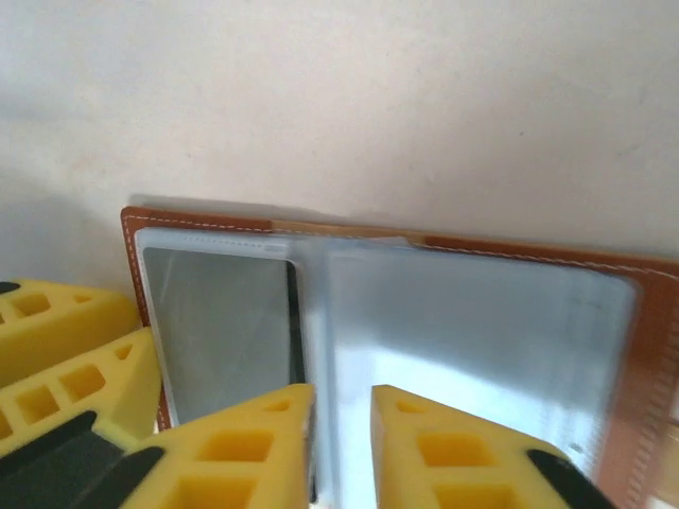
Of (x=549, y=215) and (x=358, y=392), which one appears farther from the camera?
(x=358, y=392)

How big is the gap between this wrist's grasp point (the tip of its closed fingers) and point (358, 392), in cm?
3.1

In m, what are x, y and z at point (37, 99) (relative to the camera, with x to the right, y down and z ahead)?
(-0.104, -0.054, 0.143)

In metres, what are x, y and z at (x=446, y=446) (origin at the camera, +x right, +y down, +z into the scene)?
(0.019, 0.033, 0.072)

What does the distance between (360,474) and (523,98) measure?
117mm

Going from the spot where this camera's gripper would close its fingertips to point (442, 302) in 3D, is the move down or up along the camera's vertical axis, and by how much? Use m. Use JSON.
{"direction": "up", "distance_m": 0.021}

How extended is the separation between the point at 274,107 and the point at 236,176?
0.078 ft

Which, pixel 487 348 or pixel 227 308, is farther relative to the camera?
pixel 227 308

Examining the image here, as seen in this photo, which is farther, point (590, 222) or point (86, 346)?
point (86, 346)

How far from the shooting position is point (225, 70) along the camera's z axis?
114 millimetres

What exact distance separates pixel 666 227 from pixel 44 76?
184mm

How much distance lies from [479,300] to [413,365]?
0.026m

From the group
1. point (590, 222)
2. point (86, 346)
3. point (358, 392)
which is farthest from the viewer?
point (86, 346)

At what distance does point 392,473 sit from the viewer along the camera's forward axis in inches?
2.52

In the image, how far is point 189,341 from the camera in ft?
0.462

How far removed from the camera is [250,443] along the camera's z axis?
0.235 ft

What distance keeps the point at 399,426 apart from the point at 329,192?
6.4 cm

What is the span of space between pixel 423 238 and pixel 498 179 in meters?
0.022

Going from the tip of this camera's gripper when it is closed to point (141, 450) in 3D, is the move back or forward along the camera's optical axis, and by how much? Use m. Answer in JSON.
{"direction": "back", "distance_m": 0.031}

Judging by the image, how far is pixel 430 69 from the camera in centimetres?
9.5

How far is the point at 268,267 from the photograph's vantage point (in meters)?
0.120

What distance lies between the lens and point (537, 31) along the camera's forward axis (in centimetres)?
8.5

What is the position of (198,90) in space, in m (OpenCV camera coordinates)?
(-0.040, -0.047, 0.119)

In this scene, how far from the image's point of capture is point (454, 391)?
0.112 m

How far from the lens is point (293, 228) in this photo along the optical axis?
0.393ft

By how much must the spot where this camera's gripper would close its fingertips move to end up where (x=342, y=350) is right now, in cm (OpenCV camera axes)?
(0.0, -0.6, 2.7)

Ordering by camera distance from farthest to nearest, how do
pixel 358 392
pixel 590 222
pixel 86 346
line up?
pixel 86 346, pixel 358 392, pixel 590 222
